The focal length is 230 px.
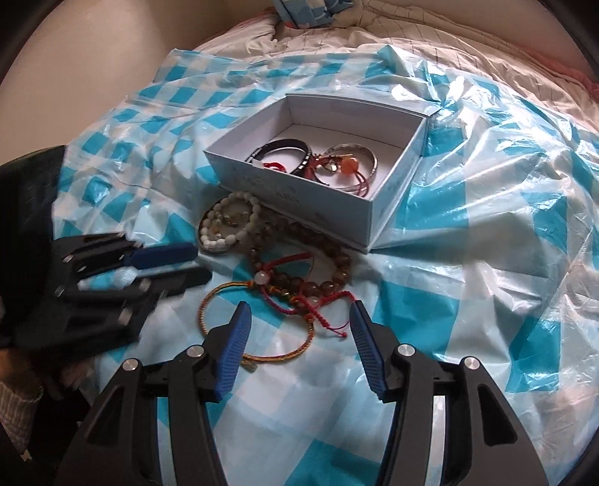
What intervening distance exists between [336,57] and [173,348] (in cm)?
58.5

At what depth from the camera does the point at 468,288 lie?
0.119 metres

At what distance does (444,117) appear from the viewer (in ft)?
0.702

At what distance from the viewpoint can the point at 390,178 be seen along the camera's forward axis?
0.135 meters

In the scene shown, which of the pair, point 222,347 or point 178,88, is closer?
point 222,347

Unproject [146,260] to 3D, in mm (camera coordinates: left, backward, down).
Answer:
(115, -144, 7)

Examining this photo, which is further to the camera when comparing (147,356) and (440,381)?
(147,356)

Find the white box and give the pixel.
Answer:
[397,187]

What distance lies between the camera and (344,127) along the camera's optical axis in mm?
240

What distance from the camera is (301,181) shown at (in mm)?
146

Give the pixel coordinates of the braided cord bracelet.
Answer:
(258,329)

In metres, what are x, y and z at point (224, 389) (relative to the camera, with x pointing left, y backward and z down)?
(0.027, -0.067, 0.049)

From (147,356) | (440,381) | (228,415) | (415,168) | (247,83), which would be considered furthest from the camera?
(247,83)

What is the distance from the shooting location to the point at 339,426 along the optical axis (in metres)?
0.097

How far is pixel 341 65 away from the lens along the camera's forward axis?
0.351 meters

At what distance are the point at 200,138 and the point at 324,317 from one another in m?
0.284

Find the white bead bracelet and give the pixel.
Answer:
[228,221]

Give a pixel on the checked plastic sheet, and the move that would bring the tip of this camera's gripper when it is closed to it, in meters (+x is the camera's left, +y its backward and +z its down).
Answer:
(468,262), offset (-0.116, 0.000, -0.029)

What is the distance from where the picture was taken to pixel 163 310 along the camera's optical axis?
0.167 meters

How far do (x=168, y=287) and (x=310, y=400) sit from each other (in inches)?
4.24

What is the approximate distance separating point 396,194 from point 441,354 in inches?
4.70

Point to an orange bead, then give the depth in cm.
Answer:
(352,165), 19.2 cm

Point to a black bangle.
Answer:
(284,145)
